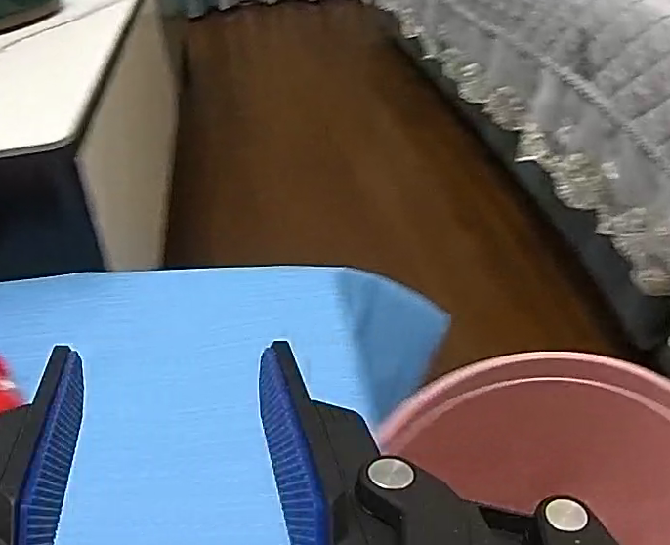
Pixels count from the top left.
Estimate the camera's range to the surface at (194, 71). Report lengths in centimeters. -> 150.9 centimeters
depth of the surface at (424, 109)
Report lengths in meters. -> 1.280 meters
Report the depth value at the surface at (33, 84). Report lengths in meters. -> 0.372 meters
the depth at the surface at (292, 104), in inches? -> 51.7 inches
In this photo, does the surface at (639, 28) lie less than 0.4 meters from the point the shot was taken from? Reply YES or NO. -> NO
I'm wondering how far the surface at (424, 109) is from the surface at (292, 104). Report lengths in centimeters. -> 29.7 centimeters
